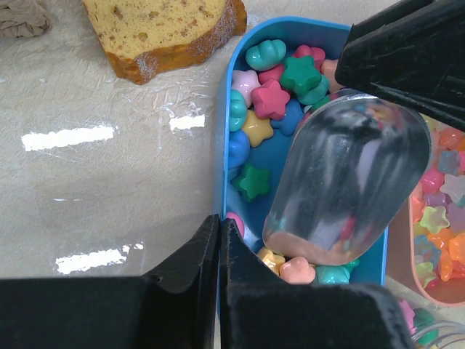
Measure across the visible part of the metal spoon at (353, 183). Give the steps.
Actual size ≈ 5.9 cm
Opposite edges: (286, 160), (403, 201)
Size in pixels = √((403 - 286)² + (201 - 160)²) = 124 px
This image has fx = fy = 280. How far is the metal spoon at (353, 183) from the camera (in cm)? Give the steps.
Distance from the camera = focal length · actual size / size in pixels = 280 · 5.9 / 124 = 13.3 cm
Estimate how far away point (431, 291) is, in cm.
19.2
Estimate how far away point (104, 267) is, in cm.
17.4
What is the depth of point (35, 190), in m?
0.163
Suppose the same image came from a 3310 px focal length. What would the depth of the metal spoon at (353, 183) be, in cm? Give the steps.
Distance from the camera = focal length · actual size / size in pixels = 3310 · 5.9 / 124 = 157.5 cm
